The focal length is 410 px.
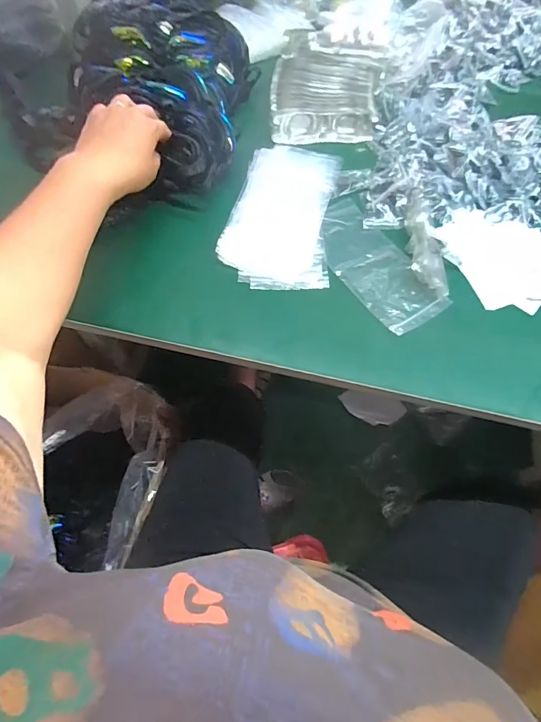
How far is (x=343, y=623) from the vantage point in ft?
0.895

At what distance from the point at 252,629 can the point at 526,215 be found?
61.7 cm

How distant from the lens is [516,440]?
118.4 cm

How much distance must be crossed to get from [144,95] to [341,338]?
16.07 inches

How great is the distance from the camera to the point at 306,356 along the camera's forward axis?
1.692ft

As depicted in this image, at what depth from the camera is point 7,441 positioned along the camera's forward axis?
0.806ft

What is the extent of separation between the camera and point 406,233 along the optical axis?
0.552 m

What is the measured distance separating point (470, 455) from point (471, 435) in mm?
58

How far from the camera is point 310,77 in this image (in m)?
0.635

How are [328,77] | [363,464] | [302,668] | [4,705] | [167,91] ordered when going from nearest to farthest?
[4,705], [302,668], [167,91], [328,77], [363,464]

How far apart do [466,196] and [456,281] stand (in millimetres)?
143

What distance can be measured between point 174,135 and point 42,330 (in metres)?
0.333

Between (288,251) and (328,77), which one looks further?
(328,77)

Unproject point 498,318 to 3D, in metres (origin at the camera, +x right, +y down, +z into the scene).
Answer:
(0.286, -0.054, 0.515)

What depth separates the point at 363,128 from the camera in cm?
63.2

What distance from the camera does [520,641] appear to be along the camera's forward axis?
30.36 inches

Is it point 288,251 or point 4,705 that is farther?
point 288,251

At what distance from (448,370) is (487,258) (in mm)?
175

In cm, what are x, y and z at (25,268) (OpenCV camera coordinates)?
(-20.2, -7.7, 33.9)

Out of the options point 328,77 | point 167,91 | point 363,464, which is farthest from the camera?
point 363,464

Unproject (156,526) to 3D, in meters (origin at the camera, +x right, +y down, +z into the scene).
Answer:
(-0.168, 0.243, 0.606)

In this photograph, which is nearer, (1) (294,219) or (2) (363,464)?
(1) (294,219)

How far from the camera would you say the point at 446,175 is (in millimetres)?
592
